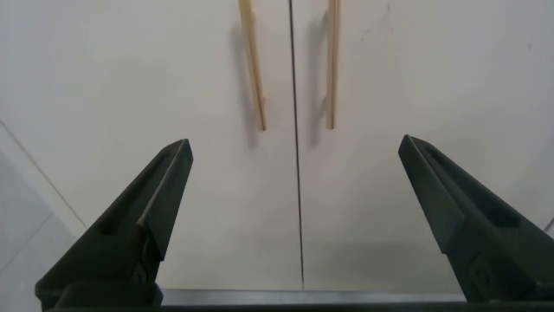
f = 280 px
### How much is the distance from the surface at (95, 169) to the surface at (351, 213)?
Around 39.4 cm.

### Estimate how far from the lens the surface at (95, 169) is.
Around 39.6 cm.

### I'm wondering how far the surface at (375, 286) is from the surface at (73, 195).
Around 61.8 cm.

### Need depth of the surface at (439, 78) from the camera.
Around 30.7 cm.

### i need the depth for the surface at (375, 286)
Around 62.8 cm.

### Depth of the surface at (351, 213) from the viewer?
Around 46.0 cm.

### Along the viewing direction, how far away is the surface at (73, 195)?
Around 43.0 cm.

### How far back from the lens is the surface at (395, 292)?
Around 64.5 cm.

